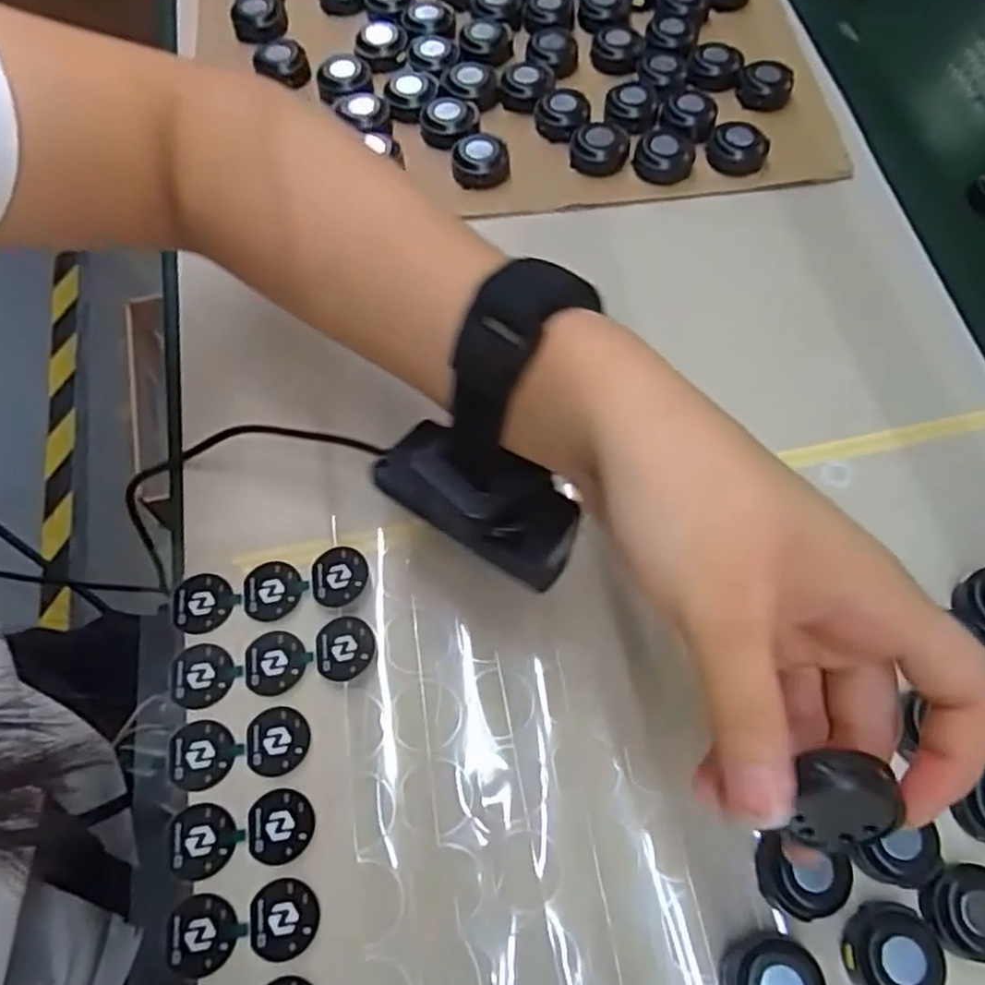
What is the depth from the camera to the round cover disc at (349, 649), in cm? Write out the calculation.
Edges: (345, 616), (345, 682)
True span across the line of sight: about 2.5 cm
Apparent span = 682 - 616 = 66 px
Focal length: about 710 px
Depth = focal length * true span / apparent span = 710 * 2.5 / 66 = 26.9 cm
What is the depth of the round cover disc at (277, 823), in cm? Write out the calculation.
Edges: (280, 789), (280, 865)
True span across the line of sight: about 2.6 cm
Apparent span = 865 - 789 = 76 px
Depth = focal length * true span / apparent span = 710 * 2.6 / 76 = 24.3 cm
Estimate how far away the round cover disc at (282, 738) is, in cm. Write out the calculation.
Edges: (278, 706), (278, 777)
True span across the line of sight: about 2.6 cm
Apparent span = 777 - 706 = 71 px
Depth = focal length * true span / apparent span = 710 * 2.6 / 71 = 26.0 cm
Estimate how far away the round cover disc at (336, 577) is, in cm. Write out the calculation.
Edges: (340, 546), (340, 608)
True span across the line of sight: about 2.4 cm
Apparent span = 608 - 546 = 62 px
Depth = focal length * true span / apparent span = 710 * 2.4 / 62 = 27.5 cm
